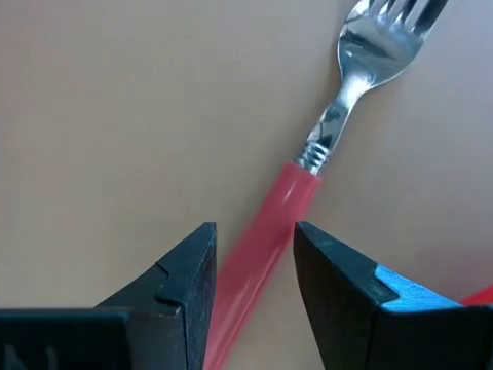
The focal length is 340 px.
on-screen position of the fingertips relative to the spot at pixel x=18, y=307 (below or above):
above
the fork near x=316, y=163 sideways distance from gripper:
right by 20 mm
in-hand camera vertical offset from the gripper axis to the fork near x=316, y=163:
up by 21 mm
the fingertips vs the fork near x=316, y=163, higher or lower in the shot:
lower
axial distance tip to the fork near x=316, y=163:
17 mm
